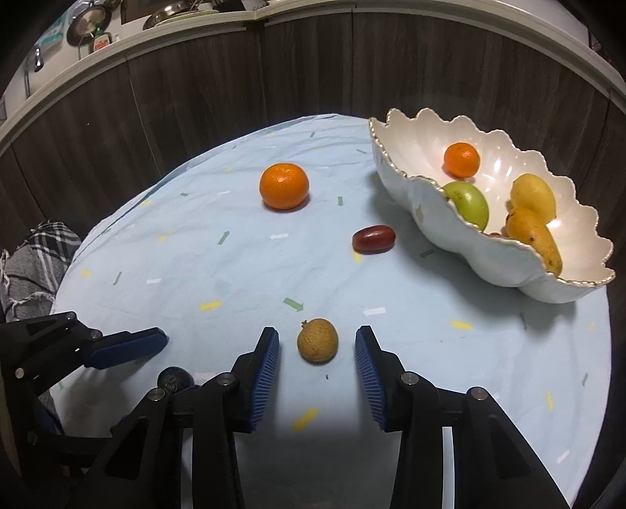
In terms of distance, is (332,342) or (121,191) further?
(121,191)

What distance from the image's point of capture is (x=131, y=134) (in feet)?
1.466

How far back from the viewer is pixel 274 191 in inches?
7.67

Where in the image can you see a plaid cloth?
[31,266]

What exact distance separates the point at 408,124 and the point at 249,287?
25.3 cm

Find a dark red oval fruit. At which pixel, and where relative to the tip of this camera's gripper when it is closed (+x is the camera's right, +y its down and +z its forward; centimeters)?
(373,239), offset (4.0, -5.9, 4.3)

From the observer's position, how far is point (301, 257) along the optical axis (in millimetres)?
178

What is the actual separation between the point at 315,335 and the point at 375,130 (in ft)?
0.598

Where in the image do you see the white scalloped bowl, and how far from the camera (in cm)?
(488,255), 11.2 cm

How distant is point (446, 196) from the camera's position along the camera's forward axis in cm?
11.0

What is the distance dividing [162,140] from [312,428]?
78.7 centimetres

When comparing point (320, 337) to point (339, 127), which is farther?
point (339, 127)

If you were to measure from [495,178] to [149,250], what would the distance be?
0.408 metres

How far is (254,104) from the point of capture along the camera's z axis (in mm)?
696

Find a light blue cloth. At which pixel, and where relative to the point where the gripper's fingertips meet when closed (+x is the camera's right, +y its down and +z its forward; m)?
[219, 274], offset (-0.072, -0.033, 0.039)

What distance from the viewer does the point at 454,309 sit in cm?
14.4

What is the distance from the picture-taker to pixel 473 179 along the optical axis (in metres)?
0.242

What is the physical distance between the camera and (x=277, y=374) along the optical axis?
0.123 m

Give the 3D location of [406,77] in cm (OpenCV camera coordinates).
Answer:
(19.9, -42.4, 38.0)

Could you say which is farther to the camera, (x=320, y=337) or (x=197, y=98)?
(x=197, y=98)

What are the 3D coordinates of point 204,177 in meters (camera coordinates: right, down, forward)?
(-0.136, -0.112, 0.256)

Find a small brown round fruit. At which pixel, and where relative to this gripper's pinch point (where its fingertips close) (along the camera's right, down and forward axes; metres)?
(317,340), offset (-0.001, -0.001, -0.010)
